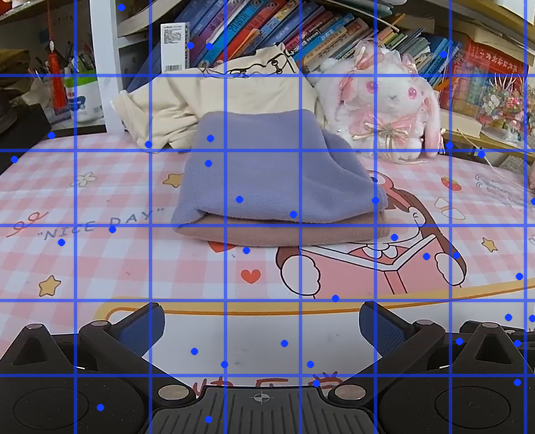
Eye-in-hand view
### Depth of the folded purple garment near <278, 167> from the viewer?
~28.9cm

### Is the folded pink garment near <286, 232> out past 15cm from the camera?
yep

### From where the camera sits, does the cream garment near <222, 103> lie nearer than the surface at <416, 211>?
nope

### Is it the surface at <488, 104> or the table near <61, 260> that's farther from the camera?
the surface at <488, 104>

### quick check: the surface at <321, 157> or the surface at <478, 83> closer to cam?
the surface at <321, 157>

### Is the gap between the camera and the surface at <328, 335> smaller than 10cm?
nope

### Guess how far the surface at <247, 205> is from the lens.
~24.6cm

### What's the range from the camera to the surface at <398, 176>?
~40.5cm

